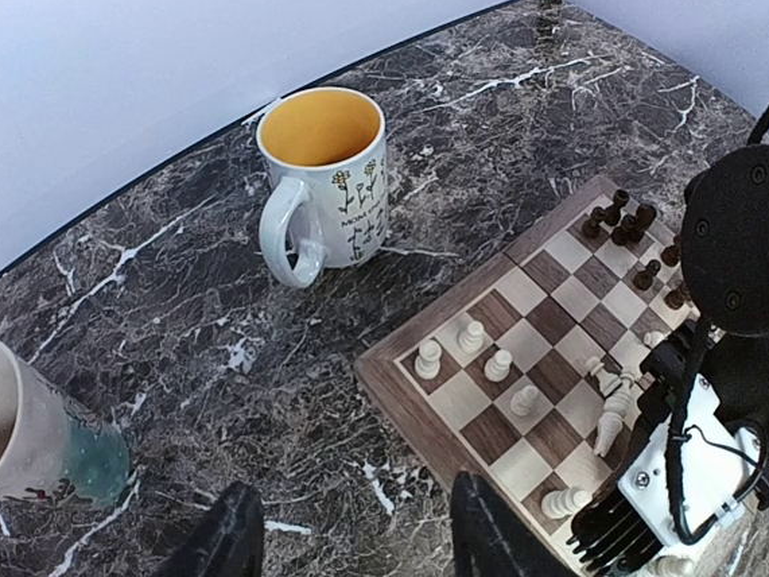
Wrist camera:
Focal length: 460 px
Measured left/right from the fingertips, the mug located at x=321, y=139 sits 2.4cm to the left.
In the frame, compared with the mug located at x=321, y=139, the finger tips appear lower.
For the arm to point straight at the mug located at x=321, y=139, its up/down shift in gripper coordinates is 2.7cm up.
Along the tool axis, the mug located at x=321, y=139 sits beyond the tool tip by 29.4cm.
